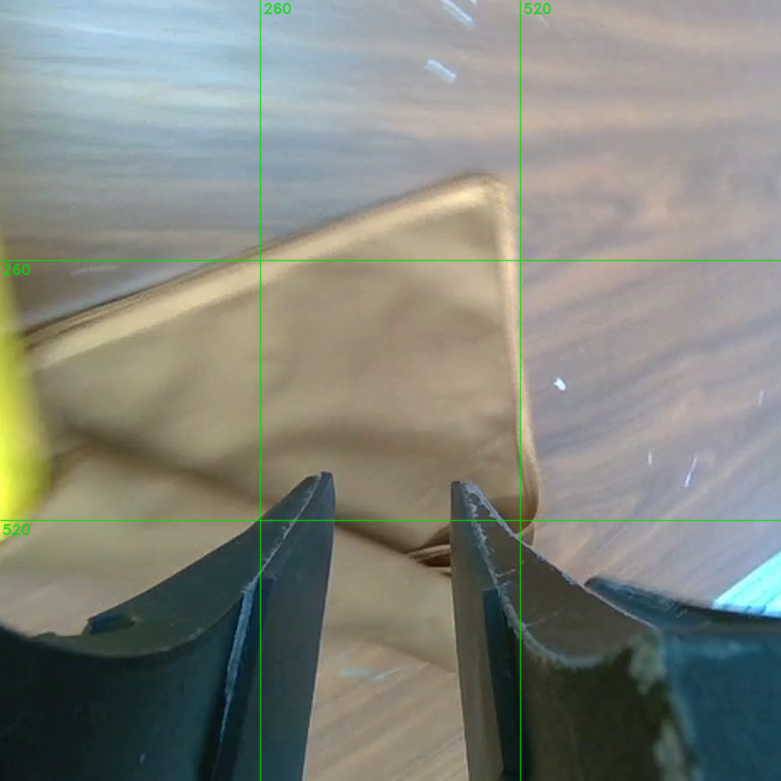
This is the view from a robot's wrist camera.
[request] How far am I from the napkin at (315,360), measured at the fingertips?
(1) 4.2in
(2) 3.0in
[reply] (1)
